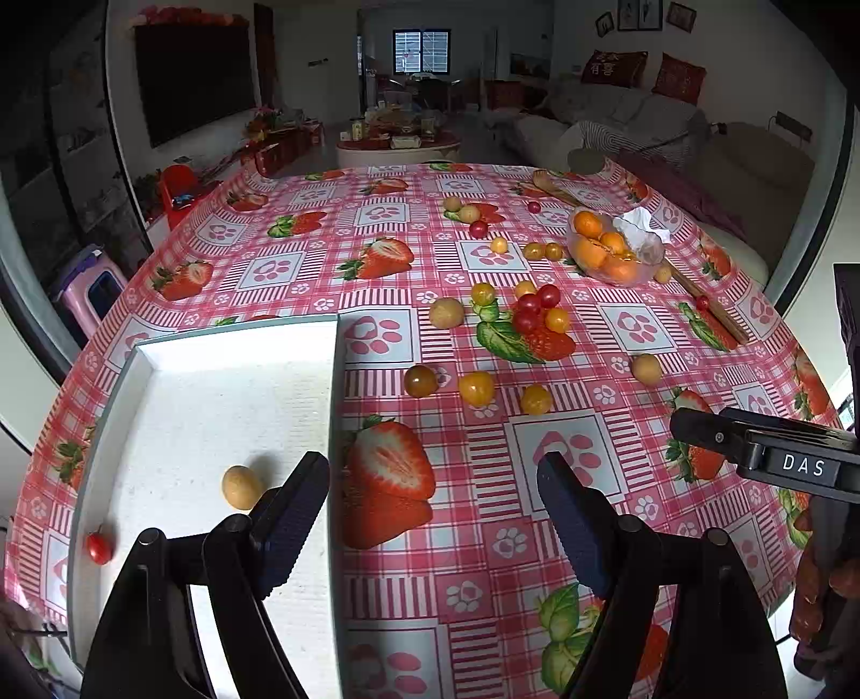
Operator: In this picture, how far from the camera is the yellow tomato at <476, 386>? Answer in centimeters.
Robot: Somewhere near 21.4 centimeters.
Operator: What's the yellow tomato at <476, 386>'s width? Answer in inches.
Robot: The yellow tomato at <476, 386>: about 0.9 inches.
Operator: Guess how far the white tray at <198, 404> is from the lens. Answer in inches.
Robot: Close to 8.4 inches.
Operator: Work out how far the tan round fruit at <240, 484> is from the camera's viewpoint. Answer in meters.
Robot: 0.153 meters from the camera.
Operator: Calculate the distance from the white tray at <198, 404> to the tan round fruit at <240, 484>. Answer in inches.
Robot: Best guess: 4.1 inches.
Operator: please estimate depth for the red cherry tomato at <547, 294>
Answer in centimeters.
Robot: It's roughly 28.4 centimeters from the lens.
